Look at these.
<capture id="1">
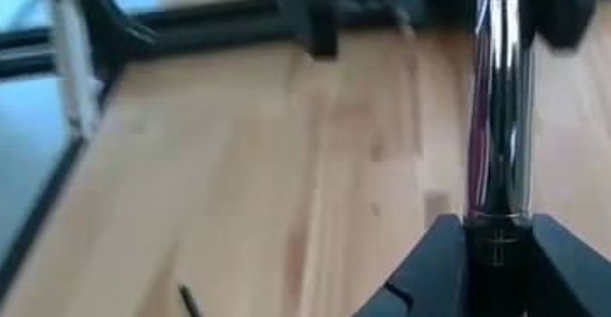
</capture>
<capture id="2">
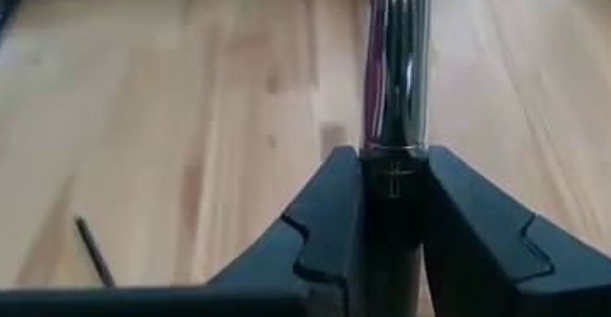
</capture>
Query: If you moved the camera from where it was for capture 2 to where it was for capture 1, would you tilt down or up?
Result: up
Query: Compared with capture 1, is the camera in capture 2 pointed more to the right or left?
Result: right
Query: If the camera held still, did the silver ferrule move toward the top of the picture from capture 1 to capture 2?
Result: yes
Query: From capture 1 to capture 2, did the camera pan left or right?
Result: right
